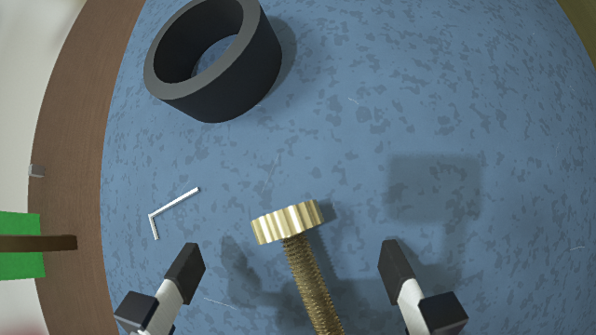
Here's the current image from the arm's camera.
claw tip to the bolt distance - 1.2 cm.
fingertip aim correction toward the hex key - Left 10.0 cm / up 0.6 cm.
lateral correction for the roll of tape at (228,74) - Left.
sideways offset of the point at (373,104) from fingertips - Right 5.4 cm.
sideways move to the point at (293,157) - Right 0.2 cm.
